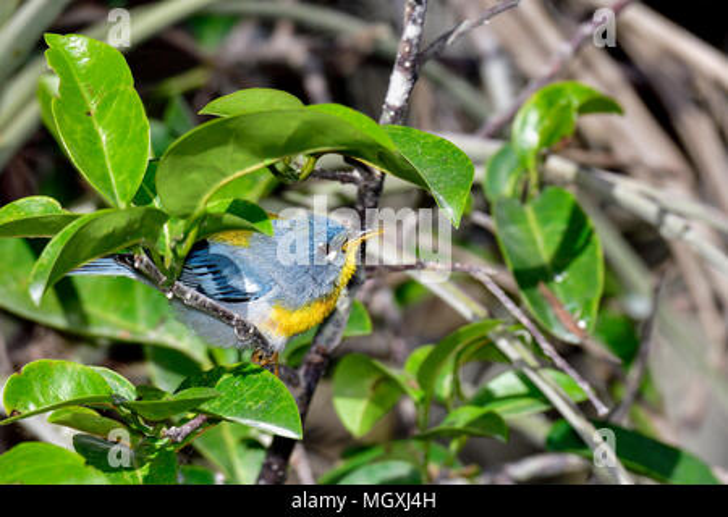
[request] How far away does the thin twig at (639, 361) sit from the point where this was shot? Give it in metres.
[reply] 0.462 metres
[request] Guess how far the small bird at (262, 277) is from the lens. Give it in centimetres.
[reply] 43.2 centimetres
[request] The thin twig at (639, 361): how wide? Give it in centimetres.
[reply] 0.5 centimetres
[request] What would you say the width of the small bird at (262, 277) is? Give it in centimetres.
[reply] 5.0 centimetres
